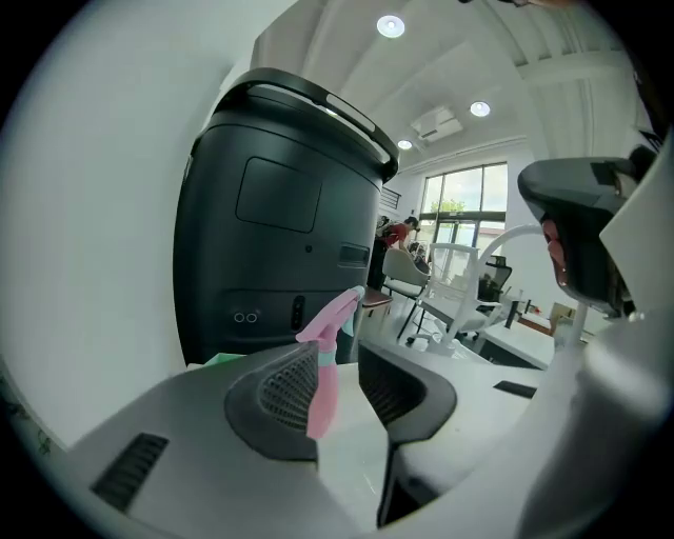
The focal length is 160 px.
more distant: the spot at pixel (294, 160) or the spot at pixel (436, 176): the spot at pixel (436, 176)
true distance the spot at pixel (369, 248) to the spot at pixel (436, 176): 662.3cm
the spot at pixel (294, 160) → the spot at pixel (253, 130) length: 10.3cm
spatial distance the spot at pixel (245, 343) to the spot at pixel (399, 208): 703.6cm
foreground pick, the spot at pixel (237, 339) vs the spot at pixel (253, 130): the spot at pixel (253, 130)
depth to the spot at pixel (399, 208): 618.6cm
